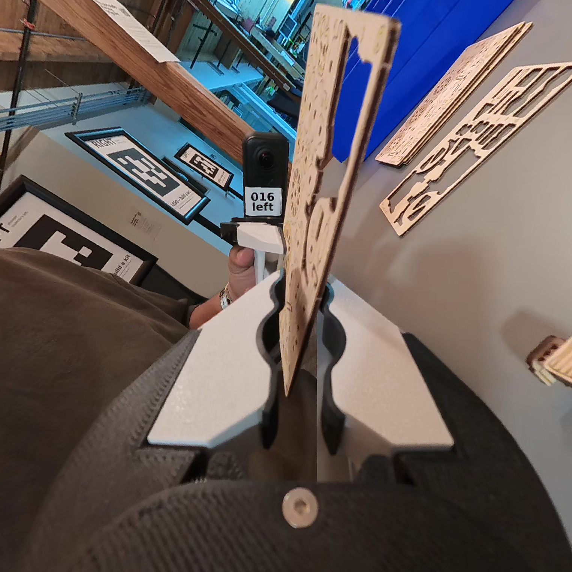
Prompt: What's the distance from my viewpoint to the point at (x=21, y=549)?
Response: Approximately 16.6 centimetres.

Prompt: Depth of the point at (x=447, y=273) from the viewer?
Response: Around 20.2 centimetres.

Prompt: What distance is the point at (x=143, y=104) from the camera at?
Response: Depth: 504.7 centimetres.

Prompt: Which sits in front relative to the camera, the point at (x=215, y=208) or the point at (x=93, y=20)?
Response: Pretty sure it's the point at (x=93, y=20).

Prompt: Give me the range from the camera to the point at (x=362, y=90).
Response: Its depth is about 42.8 centimetres.

Prompt: Does the point at (x=335, y=440) lie beyond 4 centimetres of the camera? Write 1 for yes and 0 for no.
Response: 1

Prompt: How far are the point at (x=21, y=549) and the point at (x=215, y=208) from each other?
Response: 428.5 centimetres

